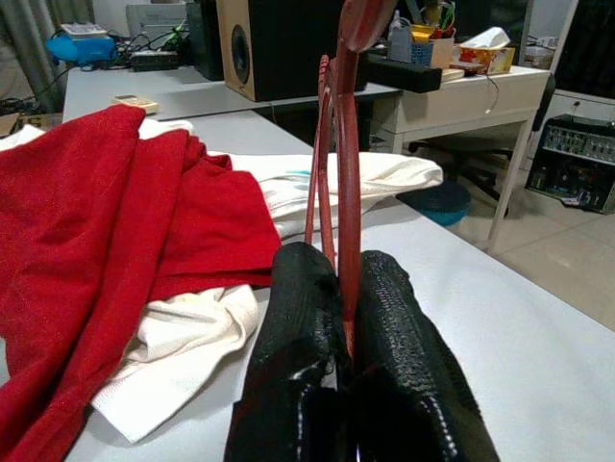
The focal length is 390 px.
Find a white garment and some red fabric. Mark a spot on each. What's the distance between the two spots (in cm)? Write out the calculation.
White garment: at (188, 331), depth: about 22.5 cm
Red fabric: at (118, 221), depth: about 26.0 cm
Difference in the image plane: about 8.6 cm
Depth difference = 26.0 - 22.5 = 3.5 cm
Total distance = sqrt(difference in the image plane^2 + depth difference^2) = sqrt(8.6^2 + 3.5^2) = 9.3 cm
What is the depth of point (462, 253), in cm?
32.7
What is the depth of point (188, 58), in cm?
118.1
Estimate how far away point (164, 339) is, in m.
0.221
